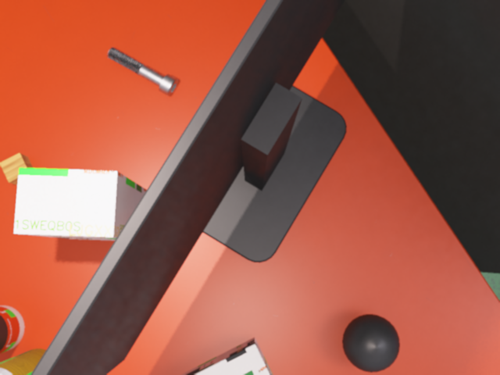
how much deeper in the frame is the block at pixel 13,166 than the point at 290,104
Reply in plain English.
9.9 in behind.
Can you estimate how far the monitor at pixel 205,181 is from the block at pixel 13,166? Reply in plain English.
My estimate is 15.5 in.
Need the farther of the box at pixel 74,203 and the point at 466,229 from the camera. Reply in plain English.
The point at 466,229 is the more distant one.
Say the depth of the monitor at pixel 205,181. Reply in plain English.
It's about 17.3 in away.
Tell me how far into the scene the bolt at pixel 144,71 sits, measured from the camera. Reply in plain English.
29.9 in.
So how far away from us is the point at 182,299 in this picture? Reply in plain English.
29.4 in.
